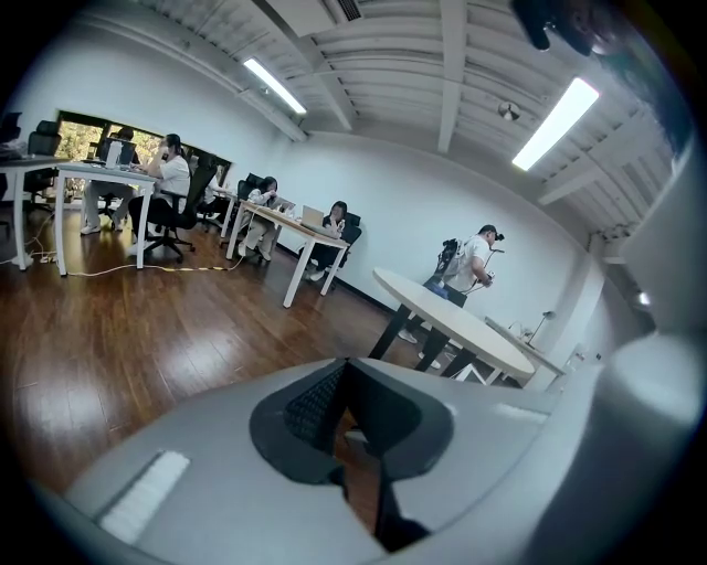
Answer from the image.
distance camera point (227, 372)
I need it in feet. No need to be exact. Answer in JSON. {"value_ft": 2}
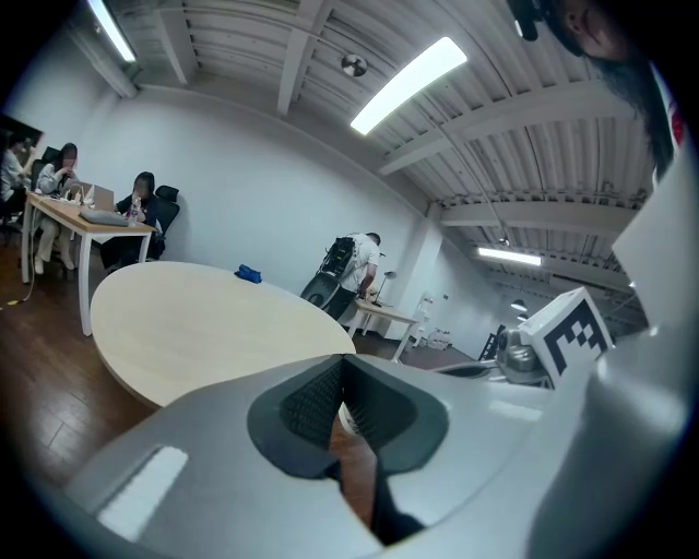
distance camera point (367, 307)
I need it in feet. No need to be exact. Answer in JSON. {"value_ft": 5}
